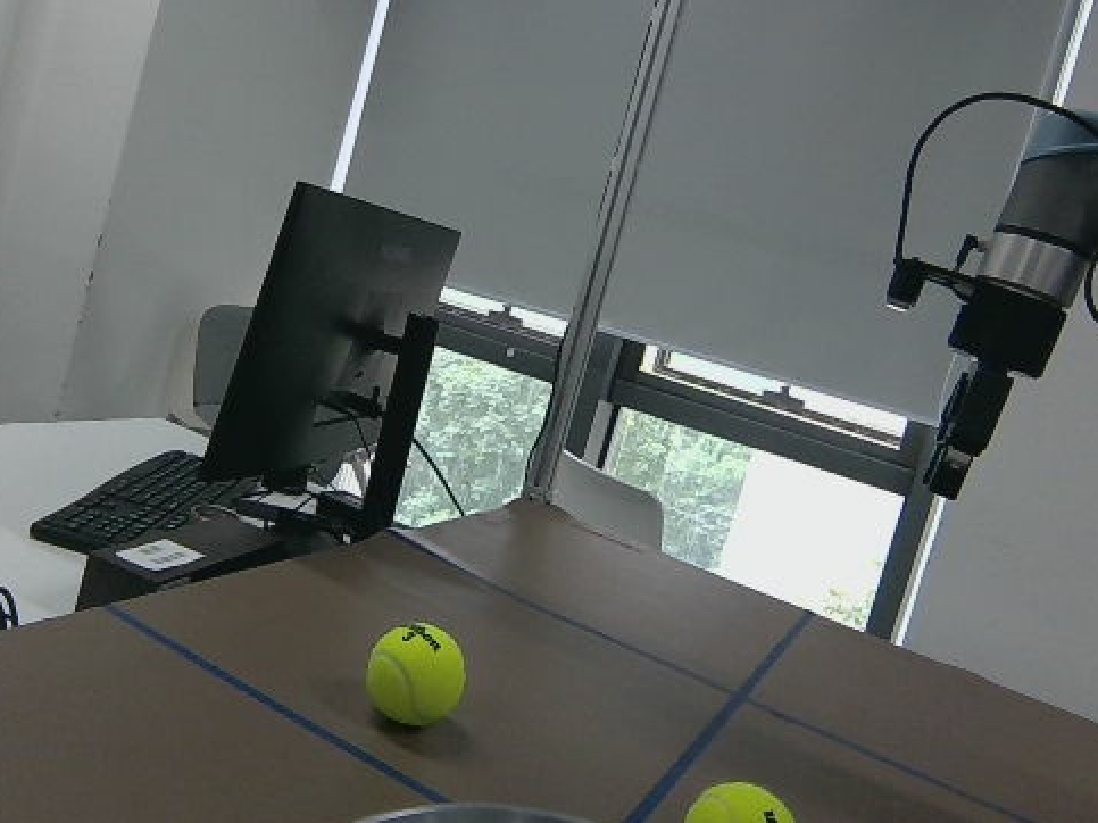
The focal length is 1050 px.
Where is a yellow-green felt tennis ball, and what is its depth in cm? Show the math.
Position in the image: (414, 669)
Endpoints: (416, 624), (416, 724)
Apparent size = 724 − 624 = 100 px
Real size ≈ 6.5 cm
Distance from the camera = focal length × real size ÷ apparent size = 1050 × 6.5 ÷ 100 = 68.2 cm
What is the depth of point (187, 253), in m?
2.57
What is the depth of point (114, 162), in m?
2.31
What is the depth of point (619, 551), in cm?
133.6
